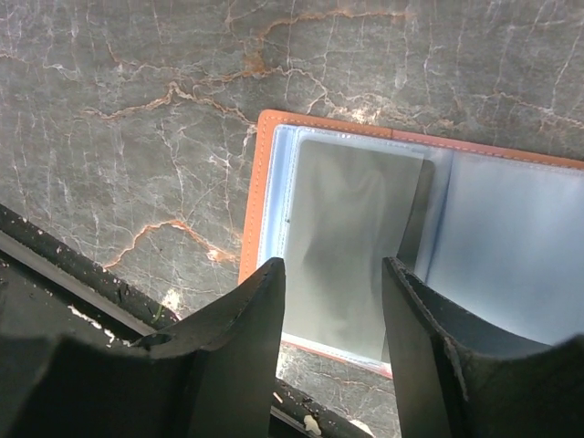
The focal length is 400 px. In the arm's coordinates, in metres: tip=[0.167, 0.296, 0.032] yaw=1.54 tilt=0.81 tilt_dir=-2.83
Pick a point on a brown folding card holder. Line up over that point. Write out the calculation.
Brown folding card holder: pixel (541, 232)
Going straight down, the gripper lands at: (345, 257)
Offset right in the image ≈ 0.073 m
Offset up in the image ≈ 0.014 m
Image right, in the arm's axes = (cos(yaw), sin(yaw)) = (cos(1.54), sin(1.54)) = (0.031, 1.000)
Image up, in the arm's axes = (-sin(yaw), cos(yaw)) = (-1.000, 0.031)
Move = offset right × image right + offset up × image up = 0.073 × (0.031, 1.000) + 0.014 × (-1.000, 0.031) = (-0.012, 0.073) m
Target = tip + move = (0.167, 0.296) + (-0.012, 0.073) = (0.155, 0.369) m
Length of the move = √((-0.012)² + 0.073²) = 0.074 m
Already lined up (within 0.02 m)? 0.074 ≥ 0.02, so no
